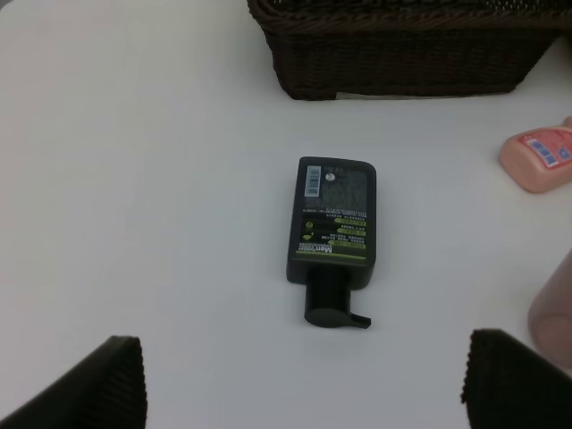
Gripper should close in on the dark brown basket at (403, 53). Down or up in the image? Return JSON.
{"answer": "up"}
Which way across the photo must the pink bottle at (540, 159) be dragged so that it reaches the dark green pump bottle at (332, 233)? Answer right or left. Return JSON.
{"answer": "left"}
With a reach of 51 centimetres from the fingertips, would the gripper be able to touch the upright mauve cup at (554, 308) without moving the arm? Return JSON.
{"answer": true}
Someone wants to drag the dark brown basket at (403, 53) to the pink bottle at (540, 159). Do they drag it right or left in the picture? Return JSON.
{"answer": "right"}
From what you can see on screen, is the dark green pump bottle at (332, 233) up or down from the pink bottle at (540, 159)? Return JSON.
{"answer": "down"}
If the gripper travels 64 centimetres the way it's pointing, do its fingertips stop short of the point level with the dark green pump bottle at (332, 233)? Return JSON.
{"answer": false}
